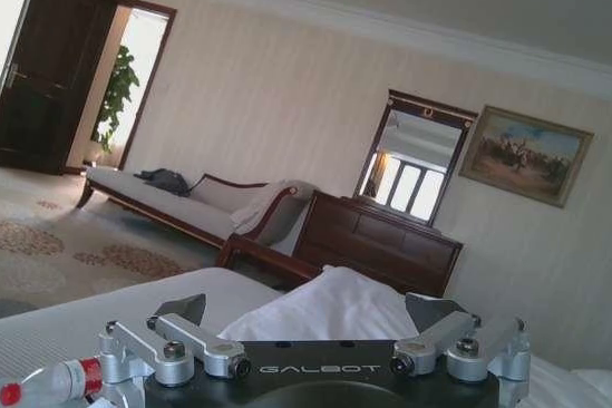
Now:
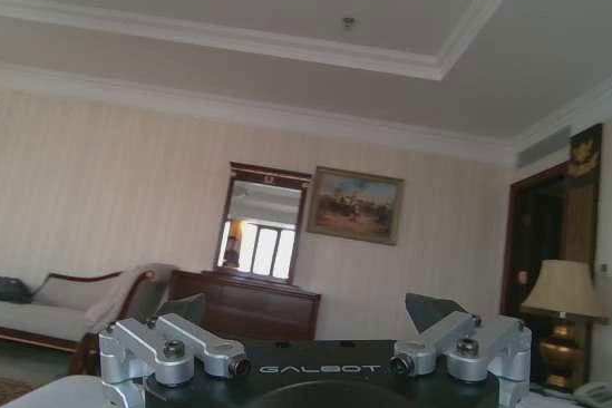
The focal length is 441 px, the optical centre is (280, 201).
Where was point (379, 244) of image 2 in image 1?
[542, 203]
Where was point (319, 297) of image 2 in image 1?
[460, 245]
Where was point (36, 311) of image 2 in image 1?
[191, 205]
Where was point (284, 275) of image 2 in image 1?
[425, 217]
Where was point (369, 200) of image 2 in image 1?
[542, 151]
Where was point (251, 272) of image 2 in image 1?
[389, 207]
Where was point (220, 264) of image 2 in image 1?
[361, 193]
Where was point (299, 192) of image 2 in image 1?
[459, 131]
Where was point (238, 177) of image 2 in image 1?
[394, 107]
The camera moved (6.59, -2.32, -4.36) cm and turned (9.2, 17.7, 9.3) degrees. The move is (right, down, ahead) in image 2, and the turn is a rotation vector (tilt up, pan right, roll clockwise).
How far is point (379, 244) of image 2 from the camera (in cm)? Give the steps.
Match in image 1: (542, 203)
Lens distortion: small
With the camera's turn undone = (542, 203) rotated by (-9.2, -17.7, -9.3) degrees = (386, 243)
Shift in x = 386 - 379 = 7 px, too small to triangulate
Estimated depth ≈ 377.0 cm
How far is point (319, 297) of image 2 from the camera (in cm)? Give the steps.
Match in image 1: (460, 245)
Lens distortion: small
With the camera's turn undone = (460, 245) rotated by (-9.2, -17.7, -9.3) degrees = (327, 295)
Shift in x = 327 - 319 = 8 px, too small to triangulate
Estimated depth ≈ 326.4 cm
